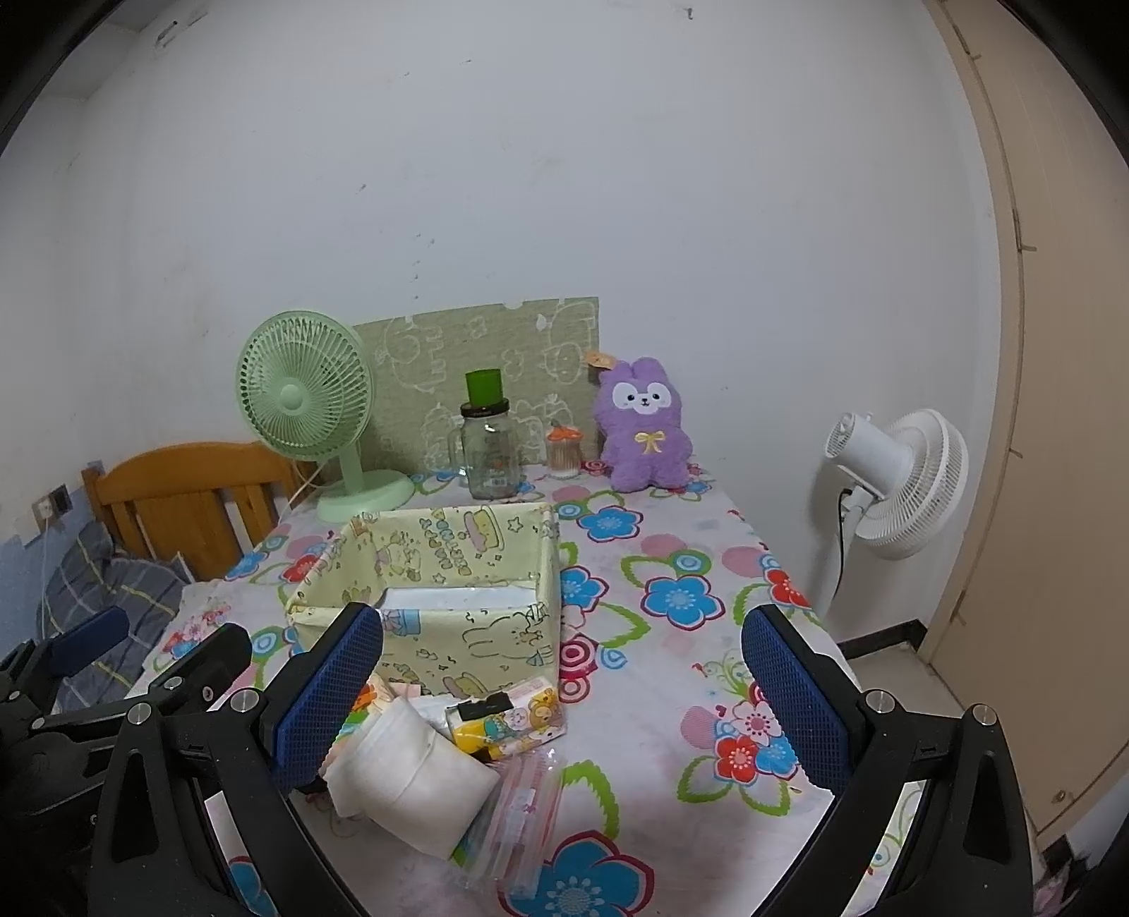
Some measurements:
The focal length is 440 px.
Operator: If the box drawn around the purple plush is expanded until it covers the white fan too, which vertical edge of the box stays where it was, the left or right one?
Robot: left
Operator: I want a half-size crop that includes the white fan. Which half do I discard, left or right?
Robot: left
